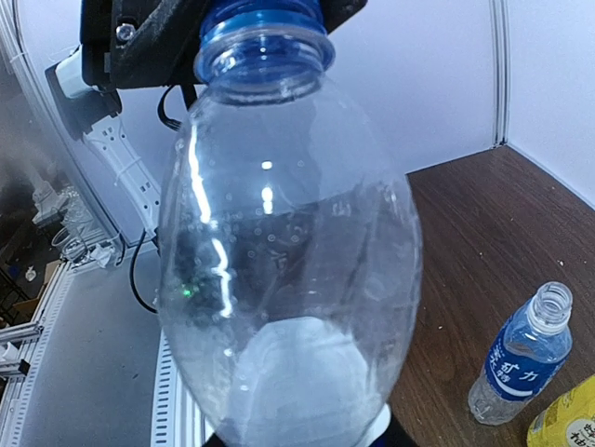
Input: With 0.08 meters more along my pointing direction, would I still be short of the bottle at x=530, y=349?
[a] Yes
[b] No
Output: [b]
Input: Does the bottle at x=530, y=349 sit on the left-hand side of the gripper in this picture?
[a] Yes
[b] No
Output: [b]
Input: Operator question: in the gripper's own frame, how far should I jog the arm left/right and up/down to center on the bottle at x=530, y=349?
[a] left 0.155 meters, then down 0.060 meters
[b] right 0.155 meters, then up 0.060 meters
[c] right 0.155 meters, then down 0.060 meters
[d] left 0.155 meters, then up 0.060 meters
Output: [c]
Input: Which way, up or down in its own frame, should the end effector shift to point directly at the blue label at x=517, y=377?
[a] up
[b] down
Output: [b]
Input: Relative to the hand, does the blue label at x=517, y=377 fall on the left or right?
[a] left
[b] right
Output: [b]
